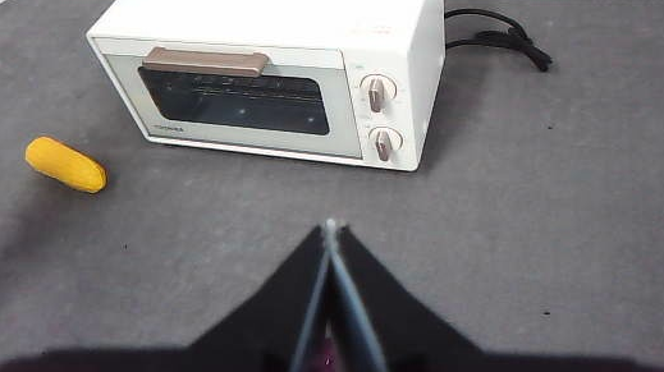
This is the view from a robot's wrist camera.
Seen from behind a backlit sign showing this photo, does the oven at 279,54 appear to the left or right of the corn cob at 65,164?
Left

If you pan a magnifier downward starting at the photo's top edge, which of the corn cob at 65,164 or the oven at 279,54 does it pass over first?
The oven

Is the x-value of the oven at 279,54 larger than that of the corn cob at 65,164 in the image?
Yes

